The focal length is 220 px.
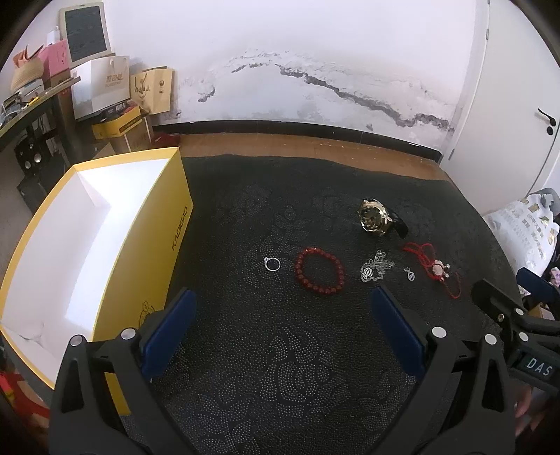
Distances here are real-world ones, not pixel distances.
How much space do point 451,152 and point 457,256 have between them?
165.7 centimetres

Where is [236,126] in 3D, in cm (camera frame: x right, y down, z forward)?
(-32.9, -74.9, 146.3)

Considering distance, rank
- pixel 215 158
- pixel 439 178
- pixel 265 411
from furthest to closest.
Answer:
pixel 439 178 > pixel 215 158 > pixel 265 411

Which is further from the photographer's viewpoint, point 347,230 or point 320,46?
point 320,46

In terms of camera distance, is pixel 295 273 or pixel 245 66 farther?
pixel 245 66

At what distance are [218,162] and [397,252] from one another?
375 millimetres

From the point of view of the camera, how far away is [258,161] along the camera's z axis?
1.408ft

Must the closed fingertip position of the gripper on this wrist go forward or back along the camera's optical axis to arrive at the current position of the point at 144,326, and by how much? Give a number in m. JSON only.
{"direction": "back", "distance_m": 0.060}

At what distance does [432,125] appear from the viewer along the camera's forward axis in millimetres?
1301

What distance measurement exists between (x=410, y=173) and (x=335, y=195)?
131.3 cm

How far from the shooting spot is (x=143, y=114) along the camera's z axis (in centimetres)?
106.5

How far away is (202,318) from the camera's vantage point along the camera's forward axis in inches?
8.47

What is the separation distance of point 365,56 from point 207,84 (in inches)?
43.79

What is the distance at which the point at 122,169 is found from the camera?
0.258 meters

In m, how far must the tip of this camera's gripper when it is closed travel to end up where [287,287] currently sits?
0.126

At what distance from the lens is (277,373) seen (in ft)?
0.595

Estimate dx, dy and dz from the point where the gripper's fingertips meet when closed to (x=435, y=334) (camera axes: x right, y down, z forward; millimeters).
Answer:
(61, 7, -70)

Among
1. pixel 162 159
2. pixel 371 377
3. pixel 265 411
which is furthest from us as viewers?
pixel 162 159

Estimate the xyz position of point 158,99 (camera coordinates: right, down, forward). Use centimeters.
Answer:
(-84.7, -88.4, 111.5)

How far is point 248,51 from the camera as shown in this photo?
1045mm

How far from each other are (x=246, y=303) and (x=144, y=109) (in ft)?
5.154

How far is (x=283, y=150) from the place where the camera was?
1.355m

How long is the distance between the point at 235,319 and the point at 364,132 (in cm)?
163.2

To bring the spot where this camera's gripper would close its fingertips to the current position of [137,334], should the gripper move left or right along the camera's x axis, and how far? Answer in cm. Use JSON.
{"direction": "left", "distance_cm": 5.7}

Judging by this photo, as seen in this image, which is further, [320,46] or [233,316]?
[320,46]

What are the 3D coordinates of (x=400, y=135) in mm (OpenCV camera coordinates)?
(966, -736, 1425)

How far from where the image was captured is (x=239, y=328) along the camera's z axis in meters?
0.212
